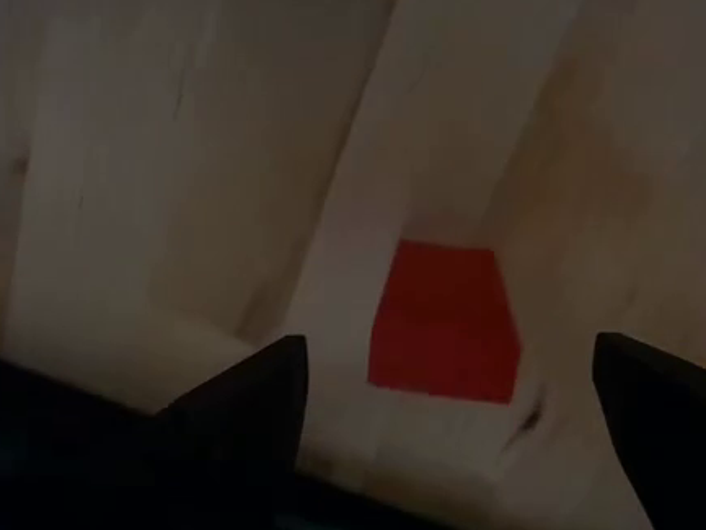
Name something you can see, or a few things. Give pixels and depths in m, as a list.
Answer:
- small red block (444, 320): 0.115 m

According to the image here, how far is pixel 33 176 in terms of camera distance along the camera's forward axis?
0.180 meters

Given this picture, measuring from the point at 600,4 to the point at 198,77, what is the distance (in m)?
0.115

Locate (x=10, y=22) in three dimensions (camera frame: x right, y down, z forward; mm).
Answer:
(-99, -71, 163)

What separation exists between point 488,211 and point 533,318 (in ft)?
0.129

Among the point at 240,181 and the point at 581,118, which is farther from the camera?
the point at 240,181

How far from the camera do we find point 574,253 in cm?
15.8

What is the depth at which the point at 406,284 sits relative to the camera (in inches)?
5.27

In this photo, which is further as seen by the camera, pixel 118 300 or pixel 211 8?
pixel 118 300

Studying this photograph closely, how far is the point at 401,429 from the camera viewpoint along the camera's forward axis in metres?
0.190

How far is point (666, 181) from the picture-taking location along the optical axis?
14.6 centimetres

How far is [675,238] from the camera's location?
151 mm

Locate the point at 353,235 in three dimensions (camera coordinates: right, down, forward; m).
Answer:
(0.000, -0.009, 0.168)

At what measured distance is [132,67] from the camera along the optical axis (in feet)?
0.530

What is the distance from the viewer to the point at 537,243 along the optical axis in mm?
159

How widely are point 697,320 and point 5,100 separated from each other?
0.227 meters

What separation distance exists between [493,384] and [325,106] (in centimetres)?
9.3
